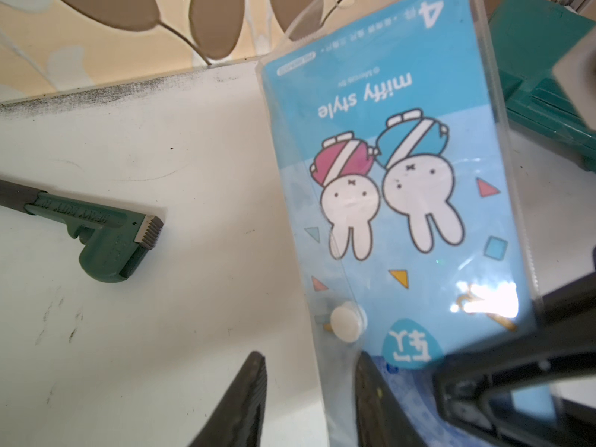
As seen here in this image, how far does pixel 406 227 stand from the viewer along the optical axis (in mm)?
92

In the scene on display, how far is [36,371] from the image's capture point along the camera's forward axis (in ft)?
0.67

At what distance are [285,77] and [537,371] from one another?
0.14 m

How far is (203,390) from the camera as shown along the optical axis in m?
0.20

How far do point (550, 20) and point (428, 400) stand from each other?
462mm

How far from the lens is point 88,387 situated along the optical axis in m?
0.20

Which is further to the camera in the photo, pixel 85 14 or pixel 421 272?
pixel 85 14

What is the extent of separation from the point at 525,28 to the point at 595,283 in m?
0.37

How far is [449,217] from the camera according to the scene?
0.286ft

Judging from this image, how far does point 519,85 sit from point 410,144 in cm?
29.2

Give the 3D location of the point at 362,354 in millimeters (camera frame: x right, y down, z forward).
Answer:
(24, 45, 89)

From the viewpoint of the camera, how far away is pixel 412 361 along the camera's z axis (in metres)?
0.09

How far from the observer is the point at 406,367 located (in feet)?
0.31

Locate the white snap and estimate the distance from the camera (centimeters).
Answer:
(345, 322), 9.9 centimeters

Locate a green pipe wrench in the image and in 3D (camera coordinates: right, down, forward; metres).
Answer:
(107, 239), at (-0.164, 0.013, 0.224)

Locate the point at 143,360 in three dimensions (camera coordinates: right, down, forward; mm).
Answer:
(-124, 104, 207)

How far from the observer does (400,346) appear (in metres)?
0.09

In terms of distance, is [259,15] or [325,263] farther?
[259,15]

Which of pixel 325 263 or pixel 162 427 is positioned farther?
pixel 162 427
